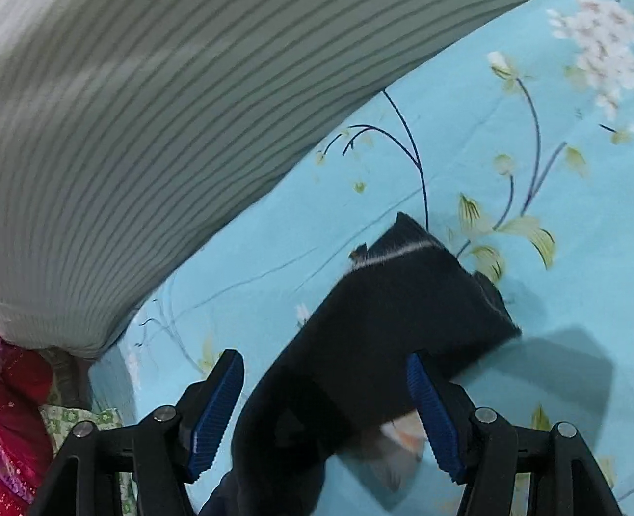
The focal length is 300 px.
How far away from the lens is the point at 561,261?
0.378 feet

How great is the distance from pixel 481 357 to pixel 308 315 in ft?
0.39

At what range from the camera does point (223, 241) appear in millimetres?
242

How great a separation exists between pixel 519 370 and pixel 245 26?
239mm

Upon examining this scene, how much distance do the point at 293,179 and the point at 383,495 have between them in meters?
0.23

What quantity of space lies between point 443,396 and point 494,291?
0.267 ft

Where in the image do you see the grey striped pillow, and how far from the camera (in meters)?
(121, 114), 0.155 meters

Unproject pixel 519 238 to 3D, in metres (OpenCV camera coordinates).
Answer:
(0.105, -0.012, 0.132)

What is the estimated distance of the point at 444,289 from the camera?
5.37 inches

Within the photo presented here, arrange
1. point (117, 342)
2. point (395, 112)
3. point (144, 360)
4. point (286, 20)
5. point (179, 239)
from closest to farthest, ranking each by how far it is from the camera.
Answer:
point (286, 20) < point (395, 112) < point (179, 239) < point (144, 360) < point (117, 342)

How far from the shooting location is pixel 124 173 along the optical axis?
0.644 feet

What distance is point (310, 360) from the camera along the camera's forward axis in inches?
6.24

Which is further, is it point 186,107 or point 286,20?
point 186,107

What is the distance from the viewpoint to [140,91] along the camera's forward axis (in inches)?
5.77

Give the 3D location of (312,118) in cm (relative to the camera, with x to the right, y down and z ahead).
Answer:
(-0.4, -9.6, 19.4)

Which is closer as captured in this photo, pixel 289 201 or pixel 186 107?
pixel 186 107

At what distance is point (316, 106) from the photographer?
0.613ft

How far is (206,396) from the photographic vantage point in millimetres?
83
